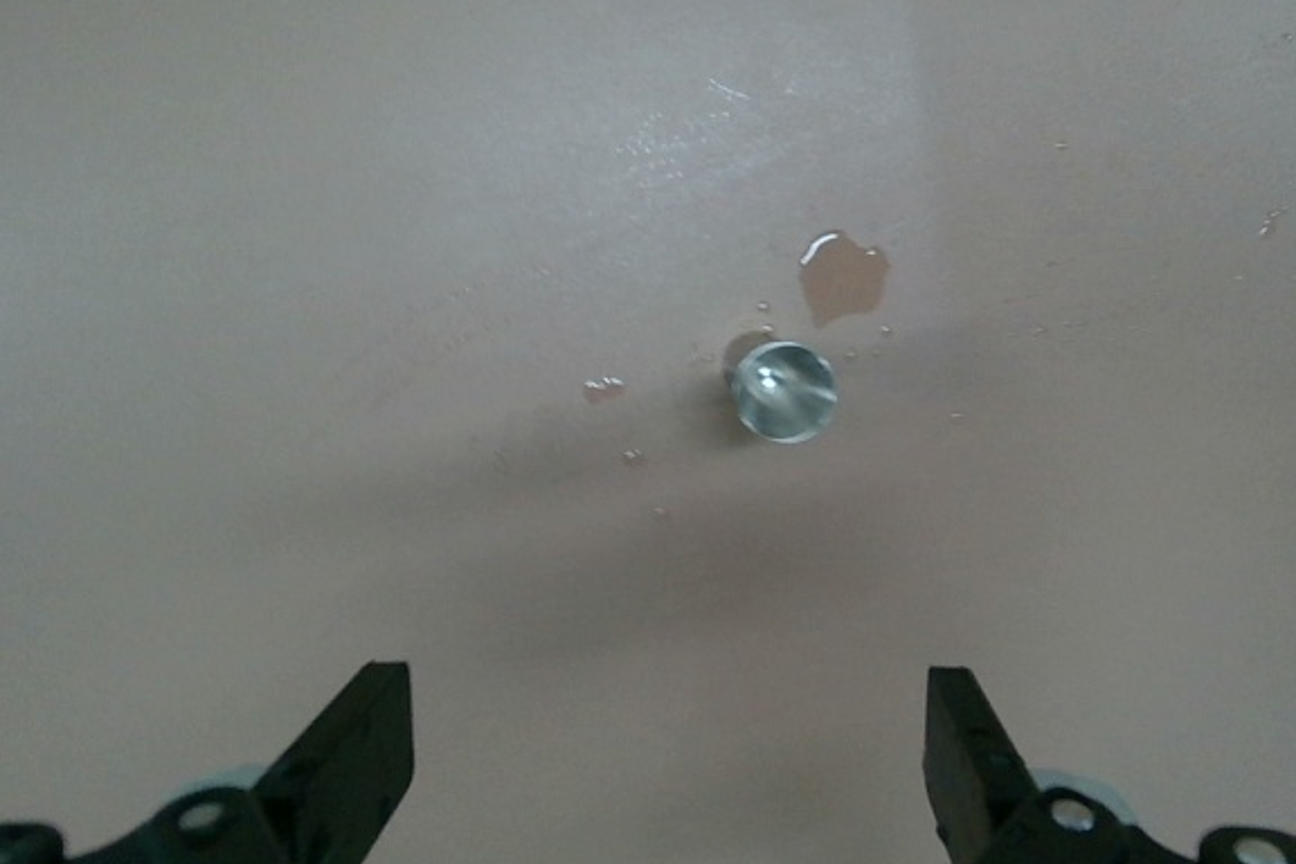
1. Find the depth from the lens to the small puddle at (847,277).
527 mm
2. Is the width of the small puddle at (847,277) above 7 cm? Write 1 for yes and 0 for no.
0
